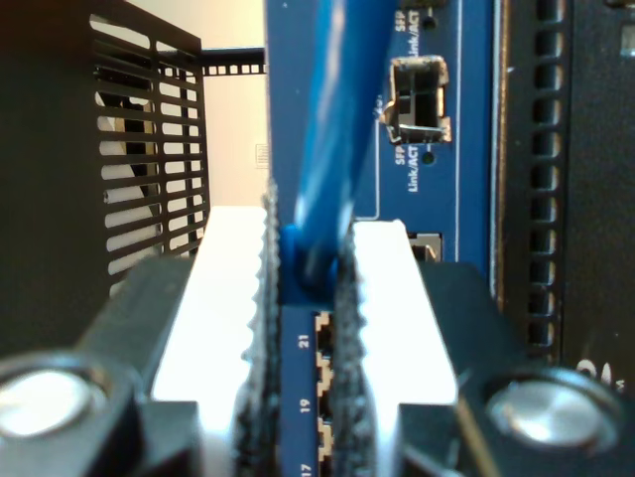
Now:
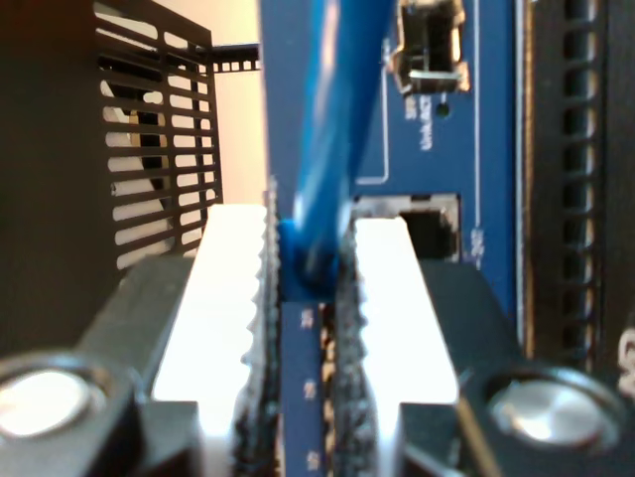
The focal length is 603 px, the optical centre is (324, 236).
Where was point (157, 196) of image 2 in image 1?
[146, 203]
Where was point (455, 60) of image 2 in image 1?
[440, 115]
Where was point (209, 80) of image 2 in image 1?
[199, 88]
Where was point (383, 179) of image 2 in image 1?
[374, 217]
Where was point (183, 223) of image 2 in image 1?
[171, 228]
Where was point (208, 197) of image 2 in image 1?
[196, 202]
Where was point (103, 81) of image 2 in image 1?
[97, 93]
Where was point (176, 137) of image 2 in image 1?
[165, 144]
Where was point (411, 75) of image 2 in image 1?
[400, 126]
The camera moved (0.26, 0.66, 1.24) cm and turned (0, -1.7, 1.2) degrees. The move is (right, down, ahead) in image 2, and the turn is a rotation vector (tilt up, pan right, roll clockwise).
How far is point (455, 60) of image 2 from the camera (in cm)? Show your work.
Match in image 1: (440, 115)
Lens distortion: small
Corrected for the turn = (440, 115) rotated by (0, 1.7, -1.2) degrees = (456, 112)
Parallax in y = 112 - 60 = 52 px
Pixels from centre = 112 - 236 = -124 px
Depth = (focal length * move down - pixels from centre * move ahead) / parallax = (603 * 0.66 - (-124) * 1.24) / 52 = (397.98 - (-153.76)) / 52 = 551.74 / 52 = 10.6 cm
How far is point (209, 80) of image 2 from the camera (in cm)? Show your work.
Match in image 1: (199, 88)
Lens distortion: small
Corrected for the turn = (199, 88) rotated by (0, 1.7, -1.2) degrees = (215, 91)
Parallax in y = 91 - 80 = 11 px
Pixels from centre = 91 - 236 = -145 px
Depth = (focal length * move down - pixels from centre * move ahead) / parallax = (603 * 0.66 - (-145) * 1.24) / 11 = (397.98 - (-179.8)) / 11 = 577.78 / 11 = 52.5 cm
